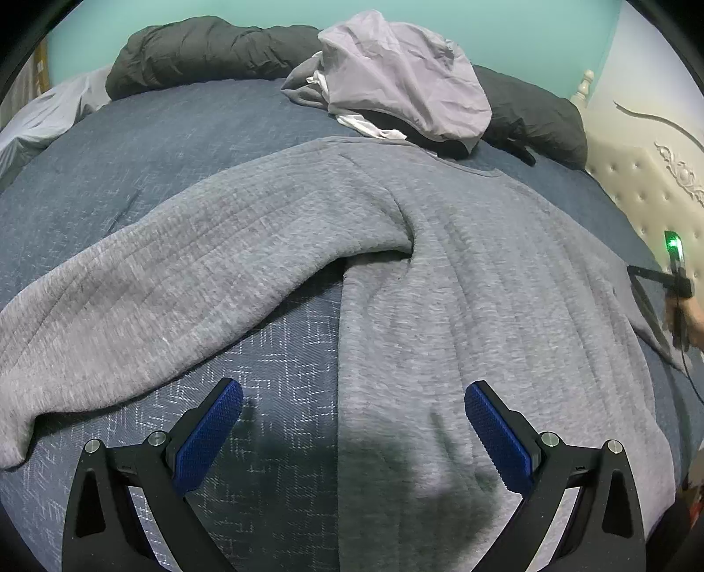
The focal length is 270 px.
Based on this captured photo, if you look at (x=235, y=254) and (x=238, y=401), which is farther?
(x=235, y=254)

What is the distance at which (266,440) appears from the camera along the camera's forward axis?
4.48 inches

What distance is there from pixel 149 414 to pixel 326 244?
0.144 meters

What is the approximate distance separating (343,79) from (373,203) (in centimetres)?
31.1

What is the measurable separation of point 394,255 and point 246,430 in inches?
5.75

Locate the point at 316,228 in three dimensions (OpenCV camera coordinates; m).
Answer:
(-0.025, -0.046, 0.172)

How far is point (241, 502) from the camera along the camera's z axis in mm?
92

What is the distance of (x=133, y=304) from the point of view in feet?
0.394

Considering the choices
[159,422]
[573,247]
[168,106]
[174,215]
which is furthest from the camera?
[168,106]

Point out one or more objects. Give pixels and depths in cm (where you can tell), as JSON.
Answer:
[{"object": "grey sweater", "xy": [462, 299], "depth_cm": 18.9}, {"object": "dark duvet", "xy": [211, 53]}]

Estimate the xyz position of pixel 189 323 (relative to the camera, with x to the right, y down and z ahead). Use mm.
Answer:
(-89, 14, 126)

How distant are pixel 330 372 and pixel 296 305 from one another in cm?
4.6

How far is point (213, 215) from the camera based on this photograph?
0.539 feet

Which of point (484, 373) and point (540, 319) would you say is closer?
point (484, 373)

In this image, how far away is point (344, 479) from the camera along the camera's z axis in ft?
0.330

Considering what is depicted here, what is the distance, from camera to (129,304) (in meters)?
0.119

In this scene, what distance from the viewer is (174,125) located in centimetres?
30.4

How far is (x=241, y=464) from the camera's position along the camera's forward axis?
0.104 meters
